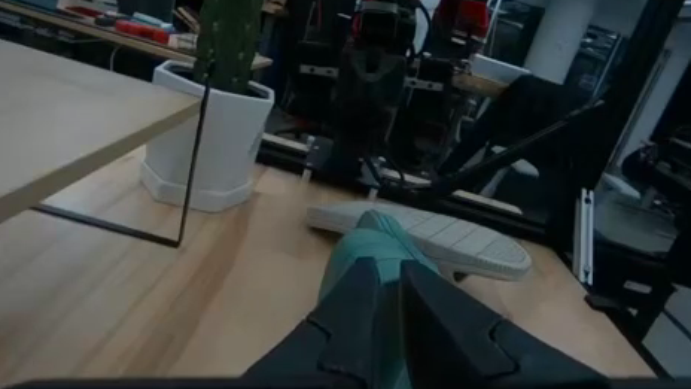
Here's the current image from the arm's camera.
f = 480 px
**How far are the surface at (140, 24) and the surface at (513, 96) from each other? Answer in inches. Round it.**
The distance of the surface at (140, 24) from the surface at (513, 96) is about 75 in.

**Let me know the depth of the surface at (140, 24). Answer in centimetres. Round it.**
The surface at (140, 24) is at a depth of 234 cm.

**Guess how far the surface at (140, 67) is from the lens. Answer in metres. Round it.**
The distance between the lens and the surface at (140, 67) is 2.45 m.

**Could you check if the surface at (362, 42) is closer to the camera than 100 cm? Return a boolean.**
True

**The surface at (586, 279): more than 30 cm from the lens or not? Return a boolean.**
True

